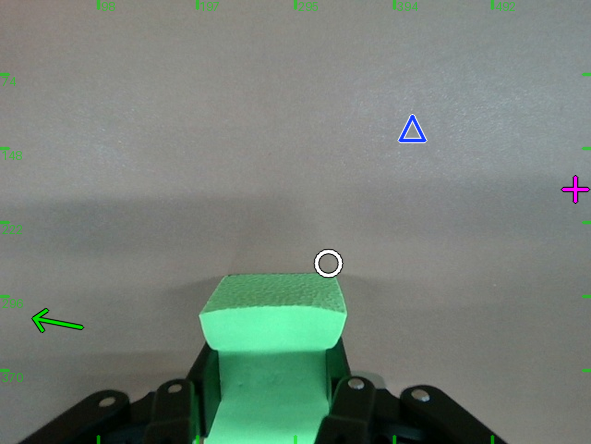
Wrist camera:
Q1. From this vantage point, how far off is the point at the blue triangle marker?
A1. approximately 7.4 inches

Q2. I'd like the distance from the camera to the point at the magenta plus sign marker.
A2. approximately 7.6 inches

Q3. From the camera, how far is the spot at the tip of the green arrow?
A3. approximately 7.9 inches

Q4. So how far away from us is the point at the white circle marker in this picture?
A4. approximately 7.8 inches

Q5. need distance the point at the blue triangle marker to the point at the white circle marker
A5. approximately 3.3 inches

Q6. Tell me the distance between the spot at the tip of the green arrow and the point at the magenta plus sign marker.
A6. approximately 12.2 inches

